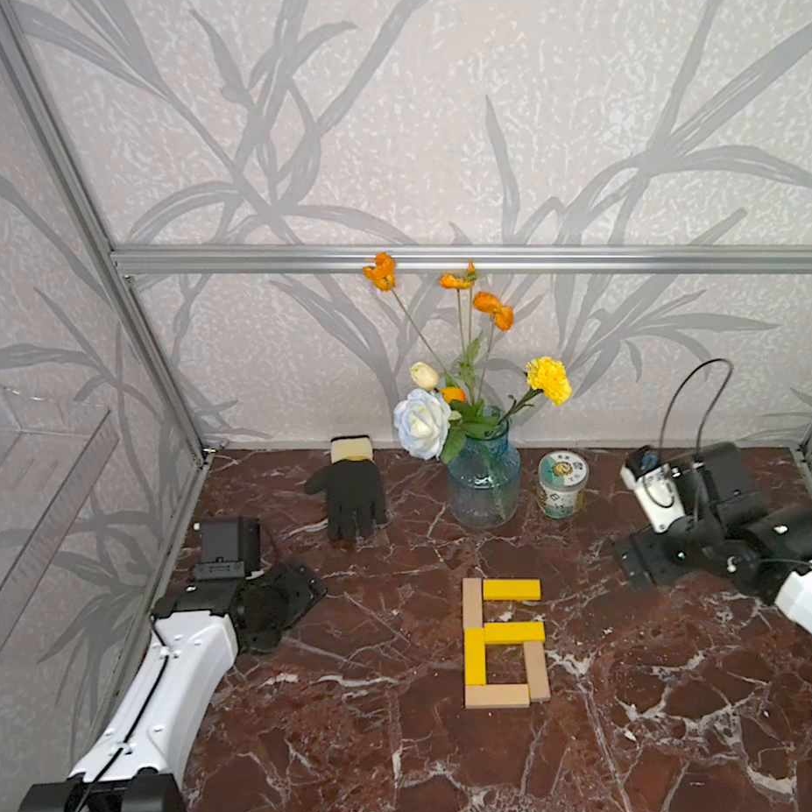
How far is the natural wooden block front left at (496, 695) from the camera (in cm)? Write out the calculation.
Opposite edges: (463, 695), (528, 695)
Real size: about 9.2 cm
Size in pixels = 528 - 463 = 65 px
Focal length: about 640 px
Distance = focal length * real size / size in pixels = 640 * 9.2 / 65 = 90.6 cm
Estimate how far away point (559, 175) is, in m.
0.895
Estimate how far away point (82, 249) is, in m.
0.923
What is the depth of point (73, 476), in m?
0.706
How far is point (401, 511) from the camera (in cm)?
114.1
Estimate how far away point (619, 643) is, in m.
0.974
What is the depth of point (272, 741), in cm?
88.1
